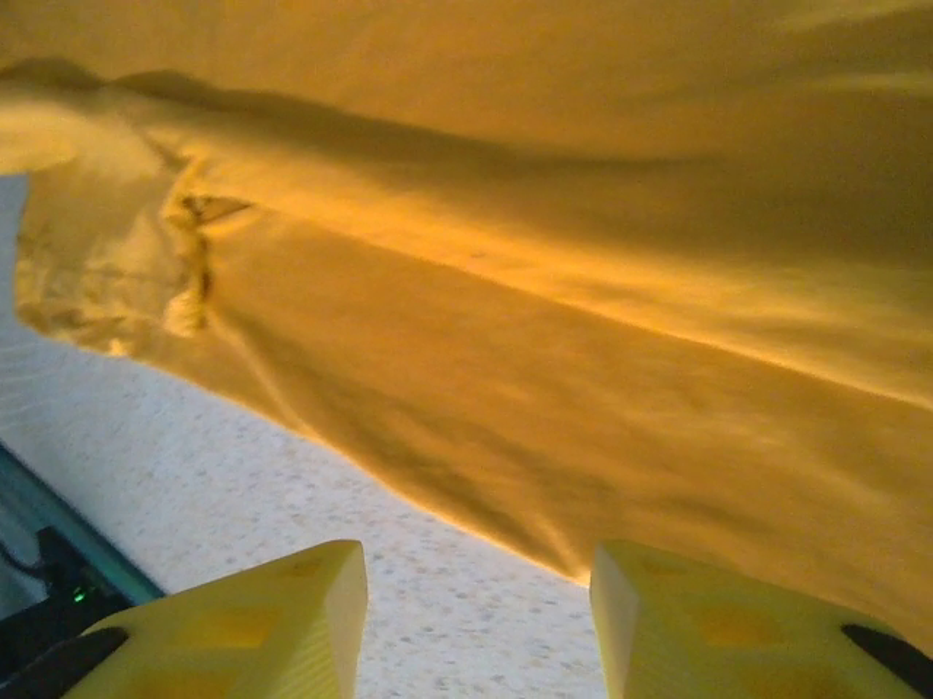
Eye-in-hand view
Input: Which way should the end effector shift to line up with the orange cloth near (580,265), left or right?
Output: right
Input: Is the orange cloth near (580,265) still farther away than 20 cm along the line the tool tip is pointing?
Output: No.
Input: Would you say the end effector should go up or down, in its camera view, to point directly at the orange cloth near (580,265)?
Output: up
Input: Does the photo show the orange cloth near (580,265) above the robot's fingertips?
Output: Yes.
